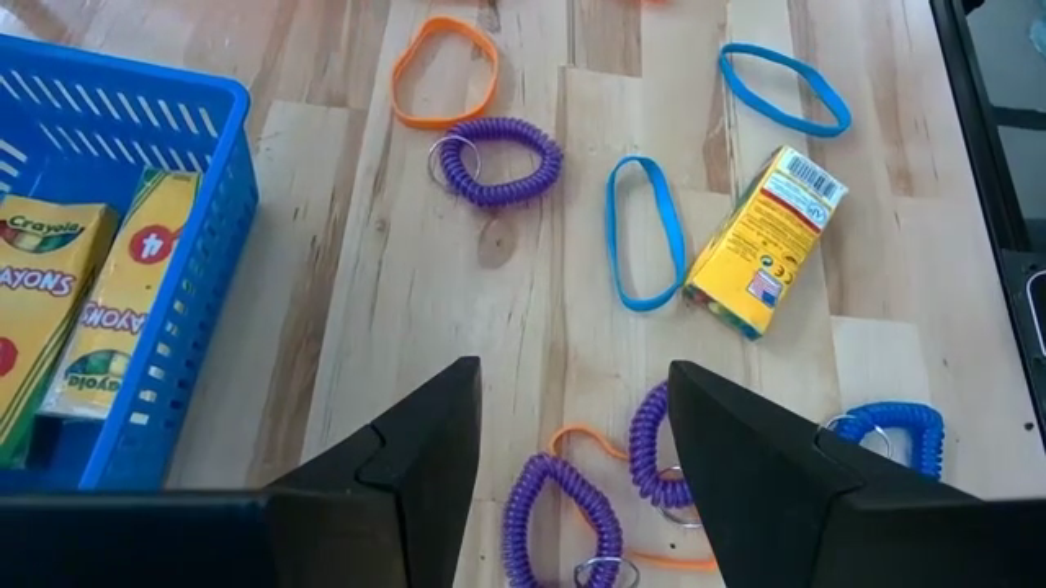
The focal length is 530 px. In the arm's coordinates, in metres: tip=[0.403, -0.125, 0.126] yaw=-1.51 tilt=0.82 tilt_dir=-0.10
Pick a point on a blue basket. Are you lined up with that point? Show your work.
Blue basket: pixel (107, 115)
Where the gripper would land if it went straight down: (507, 468)
Error right in the image ≈ -0.157 m
Error up in the image ≈ 0.116 m
Image right, in the arm's axes = (cos(yaw), sin(yaw)) = (cos(-1.51), sin(-1.51)) = (0.061, -0.998)
Image up, in the arm's axes = (-sin(yaw), cos(yaw)) = (0.998, 0.061)
Move = error right · image right + error up · image up = -0.157 · (0.061, -0.998) + 0.116 · (0.998, 0.061) = (0.106, 0.164) m
Target = tip + move = (0.403, -0.125) + (0.106, 0.164) = (0.509, 0.039) m
Length of the move = √(0.106² + 0.164²) = 0.195 m
Lined up (within 0.02 m)? 0.195 ≥ 0.02, so no
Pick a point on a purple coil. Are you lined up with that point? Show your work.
Purple coil: pixel (484, 129)
Where the gripper would land if it went straight down: (507, 468)
Error right in the image ≈ -0.016 m
Error up in the image ≈ 0.146 m
Image right, in the arm's axes = (cos(yaw), sin(yaw)) = (cos(-1.51), sin(-1.51)) = (0.061, -0.998)
Image up, in the arm's axes = (-sin(yaw), cos(yaw)) = (0.998, 0.061)
Move = error right · image right + error up · image up = -0.016 · (0.061, -0.998) + 0.146 · (0.998, 0.061) = (0.145, 0.025) m
Target = tip + move = (0.403, -0.125) + (0.145, 0.025) = (0.548, -0.100) m
Length of the move = √(0.145² + 0.025²) = 0.147 m
Lined up (within 0.02 m)? 0.147 ≥ 0.02, so no
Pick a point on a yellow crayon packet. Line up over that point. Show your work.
Yellow crayon packet: pixel (56, 237)
Where the gripper would land if it went straight down: (507, 468)
Error right in the image ≈ -0.172 m
Error up in the image ≈ 0.075 m
Image right, in the arm's axes = (cos(yaw), sin(yaw)) = (cos(-1.51), sin(-1.51)) = (0.061, -0.998)
Image up, in the arm's axes = (-sin(yaw), cos(yaw)) = (0.998, 0.061)
Move = error right · image right + error up · image up = -0.172 · (0.061, -0.998) + 0.075 · (0.998, 0.061) = (0.064, 0.176) m
Target = tip + move = (0.403, -0.125) + (0.064, 0.176) = (0.467, 0.051) m
Length of the move = √(0.064² + 0.176²) = 0.187 m
Lined up before the move (within 0.02 m)? 0.187 ≥ 0.02, so no
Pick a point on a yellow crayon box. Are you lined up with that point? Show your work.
Yellow crayon box: pixel (760, 245)
Where the gripper would land if it went straight down: (507, 468)
Error right in the image ≈ 0.107 m
Error up in the image ≈ 0.093 m
Image right, in the arm's axes = (cos(yaw), sin(yaw)) = (cos(-1.51), sin(-1.51)) = (0.061, -0.998)
Image up, in the arm's axes = (-sin(yaw), cos(yaw)) = (0.998, 0.061)
Move = error right · image right + error up · image up = 0.107 · (0.061, -0.998) + 0.093 · (0.998, 0.061) = (0.099, -0.101) m
Target = tip + move = (0.403, -0.125) + (0.099, -0.101) = (0.502, -0.226) m
Length of the move = √(0.099² + (-0.101)²) = 0.141 m
Lined up (within 0.02 m)? 0.141 ≥ 0.02, so no
